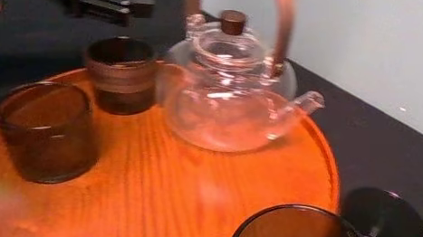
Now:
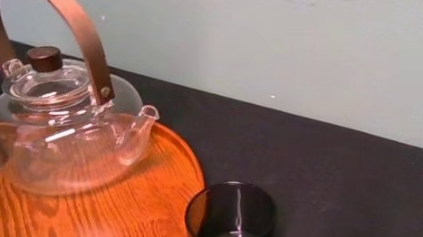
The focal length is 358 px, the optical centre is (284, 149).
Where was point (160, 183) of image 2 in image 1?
[292, 164]
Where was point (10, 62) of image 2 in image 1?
[196, 16]
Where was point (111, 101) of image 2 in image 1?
[278, 78]
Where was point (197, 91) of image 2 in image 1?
[326, 82]
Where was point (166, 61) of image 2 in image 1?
[304, 45]
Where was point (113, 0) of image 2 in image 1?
out of view
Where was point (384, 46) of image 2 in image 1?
out of view
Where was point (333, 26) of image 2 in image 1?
out of view
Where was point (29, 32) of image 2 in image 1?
out of view
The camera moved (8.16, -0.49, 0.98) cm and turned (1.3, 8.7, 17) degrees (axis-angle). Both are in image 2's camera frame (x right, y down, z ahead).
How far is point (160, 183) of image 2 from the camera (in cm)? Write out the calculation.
Match in image 1: (292, 164)
Lens distortion: small
Without the rotation = (292, 164) rotated by (-1.3, -8.7, -17) degrees = (243, 177)
Parallax in x = 243 - 160 = 83 px
Pixels from centre = 243 - 284 = -41 px
Depth = (focal length · move right - pixels from centre · move ahead) / parallax = (358 · 8.16 - (-41) · 0.98) / 83 = (2921.28 - (-40.18)) / 83 = 2961.46 / 83 = 35.7 cm
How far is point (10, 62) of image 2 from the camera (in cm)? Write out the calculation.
Match in image 1: (196, 16)
Lens distortion: small
Without the rotation = (196, 16) rotated by (-1.3, -8.7, -17) degrees = (101, 59)
Parallax in x = 101 - 10 = 91 px
Pixels from centre = 101 - 284 = -183 px
Depth = (focal length · move right - pixels from centre · move ahead) / parallax = (358 · 8.16 - (-183) · 0.98) / 91 = (2921.28 - (-179.34)) / 91 = 3100.62 / 91 = 34.1 cm
